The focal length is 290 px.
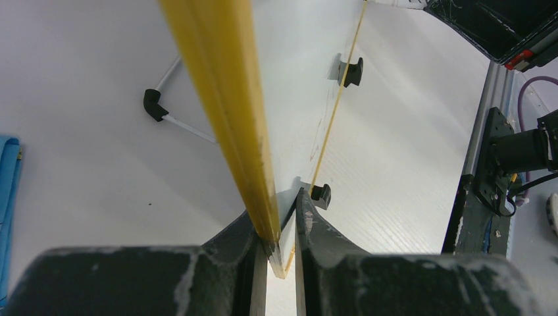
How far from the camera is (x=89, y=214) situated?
0.18 metres

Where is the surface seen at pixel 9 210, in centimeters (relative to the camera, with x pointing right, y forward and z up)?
(-15.5, 16.0, -2.9)

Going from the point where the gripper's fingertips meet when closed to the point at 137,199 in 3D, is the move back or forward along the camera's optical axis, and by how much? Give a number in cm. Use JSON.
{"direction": "forward", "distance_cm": 4.4}

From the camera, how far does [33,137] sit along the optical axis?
173mm

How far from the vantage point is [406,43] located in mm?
395

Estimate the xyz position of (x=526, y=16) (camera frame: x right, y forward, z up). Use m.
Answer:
(0.193, 0.223, 0.113)

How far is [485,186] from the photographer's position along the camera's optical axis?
371 mm

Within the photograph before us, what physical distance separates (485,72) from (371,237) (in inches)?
15.48

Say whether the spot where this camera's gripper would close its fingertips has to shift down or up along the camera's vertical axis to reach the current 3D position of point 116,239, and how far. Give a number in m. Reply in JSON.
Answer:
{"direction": "down", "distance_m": 0.034}

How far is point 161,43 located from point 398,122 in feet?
0.91

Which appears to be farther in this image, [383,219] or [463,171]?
[463,171]

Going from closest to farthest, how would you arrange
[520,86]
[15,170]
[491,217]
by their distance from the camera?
1. [15,170]
2. [491,217]
3. [520,86]

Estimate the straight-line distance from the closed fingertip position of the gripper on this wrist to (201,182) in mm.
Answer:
91

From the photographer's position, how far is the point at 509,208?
0.39 meters

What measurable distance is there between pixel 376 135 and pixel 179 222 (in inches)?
9.22

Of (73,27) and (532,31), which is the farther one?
(532,31)

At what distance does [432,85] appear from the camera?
0.41m

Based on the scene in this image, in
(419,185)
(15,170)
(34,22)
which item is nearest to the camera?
(15,170)

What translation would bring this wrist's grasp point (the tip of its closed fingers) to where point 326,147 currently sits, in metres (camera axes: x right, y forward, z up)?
(0.045, 0.137, 0.030)

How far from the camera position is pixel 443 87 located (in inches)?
16.42

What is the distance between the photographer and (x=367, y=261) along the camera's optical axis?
0.107 feet

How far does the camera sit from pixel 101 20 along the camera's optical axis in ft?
0.68

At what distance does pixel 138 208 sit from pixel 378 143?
255 millimetres

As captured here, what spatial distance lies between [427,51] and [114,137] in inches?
16.71

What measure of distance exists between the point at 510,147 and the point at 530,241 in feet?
0.49

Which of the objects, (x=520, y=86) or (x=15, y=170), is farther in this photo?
(x=520, y=86)

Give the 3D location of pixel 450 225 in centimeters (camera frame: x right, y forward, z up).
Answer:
(21.1, 35.6, -8.4)
